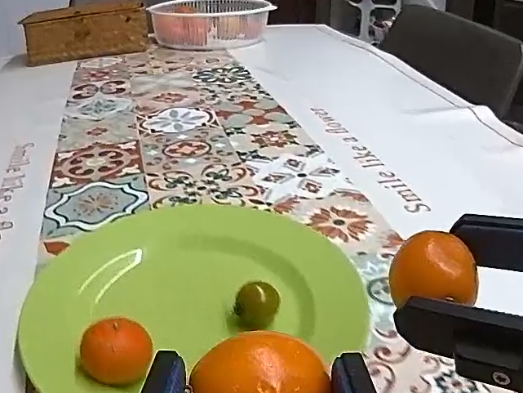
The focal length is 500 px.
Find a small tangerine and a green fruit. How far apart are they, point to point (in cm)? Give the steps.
Small tangerine: at (115, 350), depth ≈ 25.4 cm
Green fruit: at (258, 302), depth ≈ 29.9 cm
Offset across the image ≈ 7.8 cm
Depth offset = 29.9 − 25.4 = 4.5 cm
Straight-line distance = √(offset across the image² + depth offset²) = √(7.8² + 4.5²) = 9.0 cm
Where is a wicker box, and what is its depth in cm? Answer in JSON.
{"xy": [85, 31], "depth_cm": 89.6}
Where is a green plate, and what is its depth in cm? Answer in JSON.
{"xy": [183, 256], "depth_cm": 36.8}
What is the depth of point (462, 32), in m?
0.751
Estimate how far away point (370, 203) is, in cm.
44.6
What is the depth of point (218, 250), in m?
0.373
